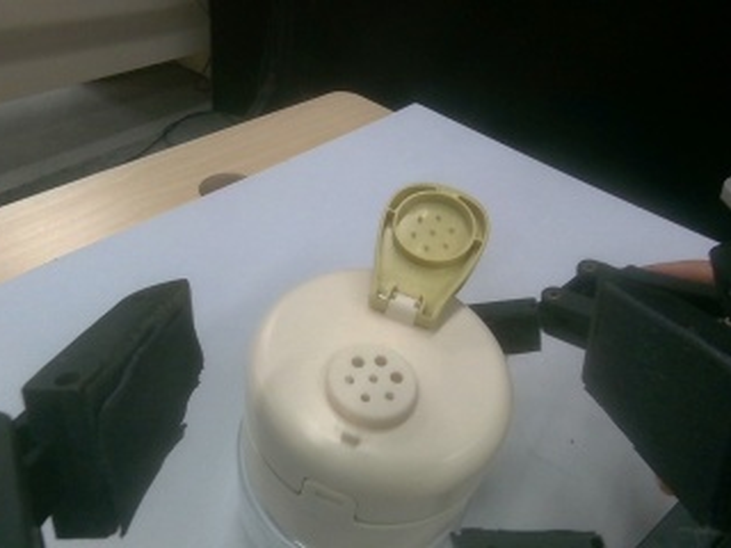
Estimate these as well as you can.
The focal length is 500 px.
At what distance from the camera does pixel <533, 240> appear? 0.397 metres
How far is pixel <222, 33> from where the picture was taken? 1.358 metres
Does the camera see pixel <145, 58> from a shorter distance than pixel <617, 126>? no
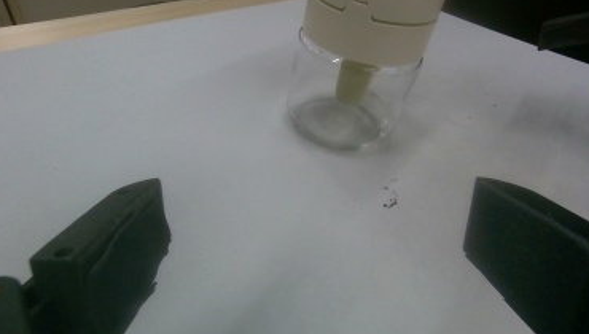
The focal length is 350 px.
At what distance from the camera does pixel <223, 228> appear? 0.188 metres
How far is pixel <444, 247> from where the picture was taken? 0.205 metres
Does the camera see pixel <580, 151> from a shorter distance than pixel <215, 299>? no
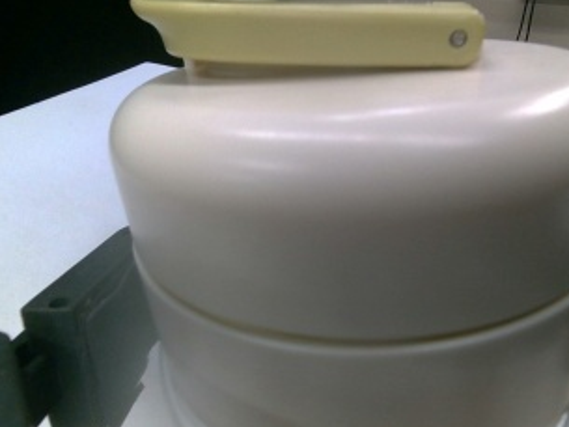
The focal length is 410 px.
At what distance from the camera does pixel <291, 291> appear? 0.048 metres
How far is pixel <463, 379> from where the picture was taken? 0.052 metres
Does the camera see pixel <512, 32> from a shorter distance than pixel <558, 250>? no
